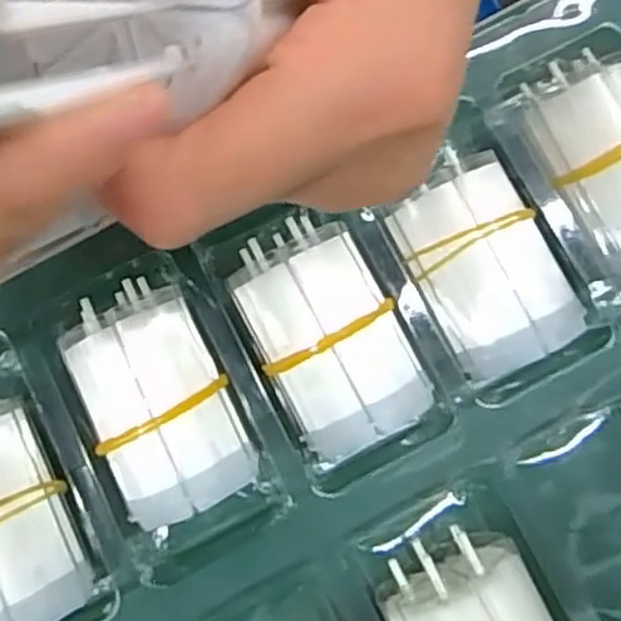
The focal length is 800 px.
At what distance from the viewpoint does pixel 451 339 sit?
9.38 inches

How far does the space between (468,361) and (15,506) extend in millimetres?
131

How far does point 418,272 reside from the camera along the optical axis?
23.9 cm

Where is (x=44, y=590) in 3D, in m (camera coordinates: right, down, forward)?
(-0.071, 0.072, 0.215)

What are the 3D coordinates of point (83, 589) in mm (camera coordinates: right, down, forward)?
(-62, 73, 221)

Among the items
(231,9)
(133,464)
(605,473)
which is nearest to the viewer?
(231,9)

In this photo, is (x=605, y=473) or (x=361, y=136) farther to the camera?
(x=605, y=473)

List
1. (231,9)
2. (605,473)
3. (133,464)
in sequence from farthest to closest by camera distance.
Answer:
(605,473) → (133,464) → (231,9)

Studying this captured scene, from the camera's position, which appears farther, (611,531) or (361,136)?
(611,531)

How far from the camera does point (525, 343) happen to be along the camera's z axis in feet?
0.76

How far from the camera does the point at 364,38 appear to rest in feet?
0.38

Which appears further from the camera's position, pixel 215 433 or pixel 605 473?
pixel 605 473

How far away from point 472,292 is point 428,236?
0.066 feet

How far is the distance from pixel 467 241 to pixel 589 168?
0.151 ft

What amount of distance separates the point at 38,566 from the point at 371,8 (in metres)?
0.17

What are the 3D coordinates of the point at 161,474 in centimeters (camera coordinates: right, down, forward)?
(-4.0, 4.2, 21.6)

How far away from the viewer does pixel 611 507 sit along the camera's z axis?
0.27m

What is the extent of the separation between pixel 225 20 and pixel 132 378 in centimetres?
12.7

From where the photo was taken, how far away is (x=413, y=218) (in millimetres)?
236

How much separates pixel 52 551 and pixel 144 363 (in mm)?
55

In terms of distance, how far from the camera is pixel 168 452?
216mm

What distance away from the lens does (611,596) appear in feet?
0.87

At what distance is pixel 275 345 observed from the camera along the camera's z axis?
22.8 centimetres
